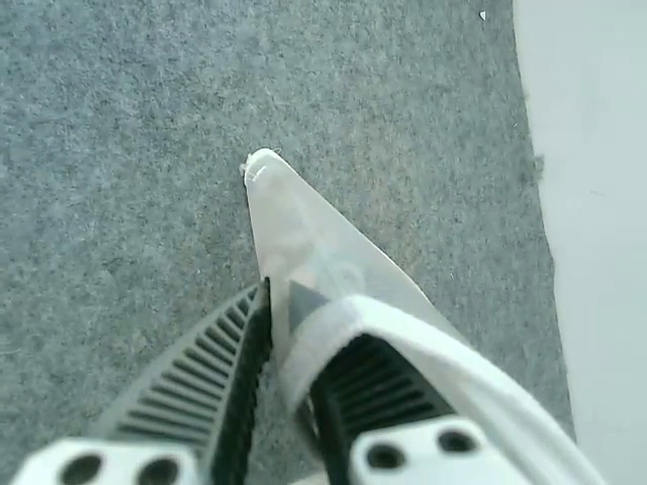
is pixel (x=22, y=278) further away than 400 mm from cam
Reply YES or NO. NO.
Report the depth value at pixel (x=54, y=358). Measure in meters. About 0.214 m.
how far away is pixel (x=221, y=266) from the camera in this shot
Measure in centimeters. About 25.5 cm.
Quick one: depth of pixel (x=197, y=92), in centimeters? About 25.6 cm.
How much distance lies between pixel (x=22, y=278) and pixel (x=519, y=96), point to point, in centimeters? About 39.6 cm.
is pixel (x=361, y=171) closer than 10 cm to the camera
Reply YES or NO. NO.
